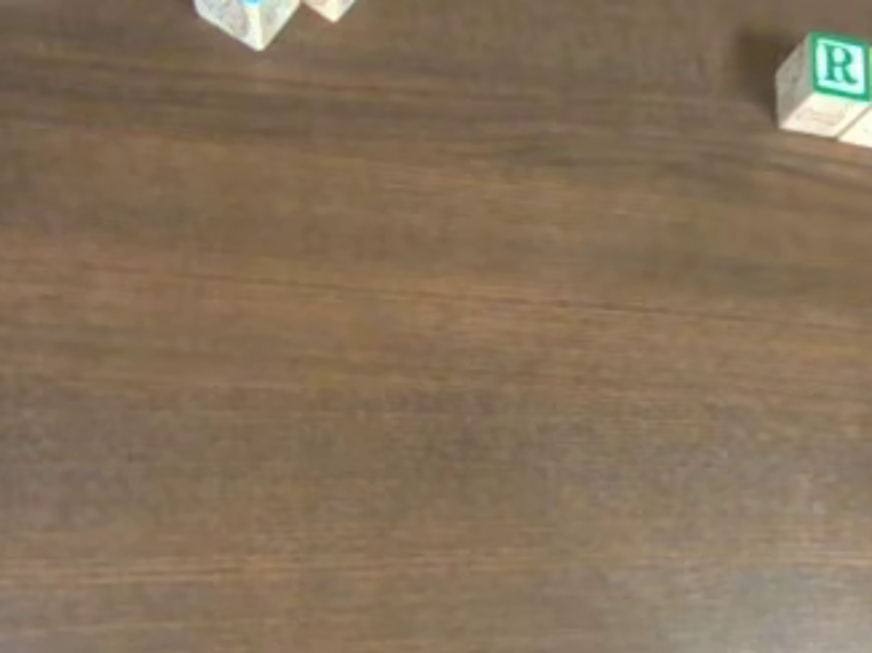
Who is nearer to the camera, the blue-faced cube at (244,6) or the green-faced cube at (827,68)?
The blue-faced cube.
Give me the direct distance from the green-faced cube at (827,68) to the blue-faced cube at (244,6).
0.240 meters.
Before the grasp: does the green-faced cube at (827,68) fit within a 0.02 meters grip aperture? (yes/no)
No.
